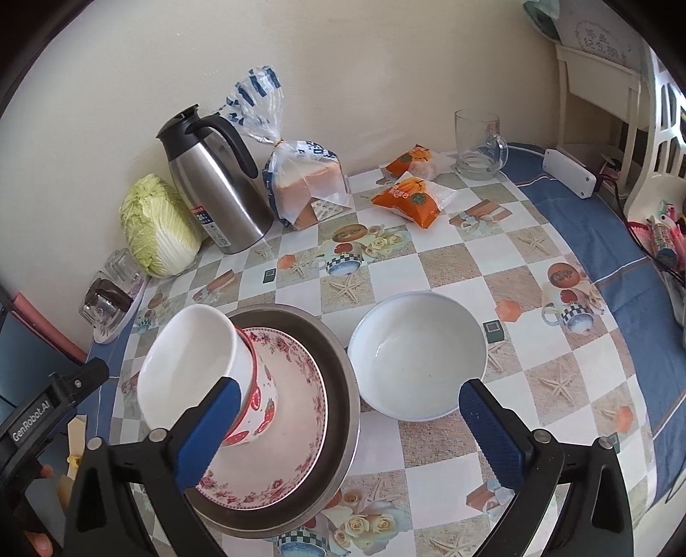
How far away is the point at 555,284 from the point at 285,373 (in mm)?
322

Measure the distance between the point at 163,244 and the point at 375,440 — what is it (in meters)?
0.46

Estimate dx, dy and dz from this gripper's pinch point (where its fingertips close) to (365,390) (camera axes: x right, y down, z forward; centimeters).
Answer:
(1.4, 3.4, 7.5)

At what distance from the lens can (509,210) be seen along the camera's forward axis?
0.33 meters

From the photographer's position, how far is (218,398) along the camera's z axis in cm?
8.8

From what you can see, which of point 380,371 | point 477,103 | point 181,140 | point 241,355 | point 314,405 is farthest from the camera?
point 477,103

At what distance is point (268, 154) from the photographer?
43.3cm

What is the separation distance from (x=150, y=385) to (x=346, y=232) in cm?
32.6

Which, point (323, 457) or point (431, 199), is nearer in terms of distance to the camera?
point (323, 457)

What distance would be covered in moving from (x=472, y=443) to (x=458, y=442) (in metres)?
0.01

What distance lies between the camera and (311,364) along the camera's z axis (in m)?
0.22

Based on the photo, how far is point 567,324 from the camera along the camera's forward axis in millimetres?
214

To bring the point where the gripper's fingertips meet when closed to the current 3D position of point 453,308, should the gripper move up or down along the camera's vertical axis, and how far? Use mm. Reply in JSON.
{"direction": "up", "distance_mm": 31}

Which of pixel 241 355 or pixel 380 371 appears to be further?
pixel 380 371

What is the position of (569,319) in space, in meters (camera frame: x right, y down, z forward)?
(0.247, 0.020, 0.215)

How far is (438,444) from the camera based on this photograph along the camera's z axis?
19.9cm

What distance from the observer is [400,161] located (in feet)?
1.35

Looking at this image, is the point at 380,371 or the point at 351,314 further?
the point at 351,314

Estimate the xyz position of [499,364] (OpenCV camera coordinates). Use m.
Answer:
(0.149, 0.061, 0.222)

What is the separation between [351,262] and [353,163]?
263 millimetres

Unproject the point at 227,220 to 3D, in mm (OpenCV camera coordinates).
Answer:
(-203, -139, 396)

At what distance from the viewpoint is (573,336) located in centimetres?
20.5

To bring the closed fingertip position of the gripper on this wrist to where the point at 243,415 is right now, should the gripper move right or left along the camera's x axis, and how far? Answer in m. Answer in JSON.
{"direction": "left", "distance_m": 0.076}

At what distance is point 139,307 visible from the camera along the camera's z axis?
1.526ft

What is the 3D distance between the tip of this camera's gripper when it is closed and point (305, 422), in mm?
112

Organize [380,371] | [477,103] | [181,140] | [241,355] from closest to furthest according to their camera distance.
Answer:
1. [241,355]
2. [380,371]
3. [181,140]
4. [477,103]

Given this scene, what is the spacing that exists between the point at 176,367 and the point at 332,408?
14.4 centimetres
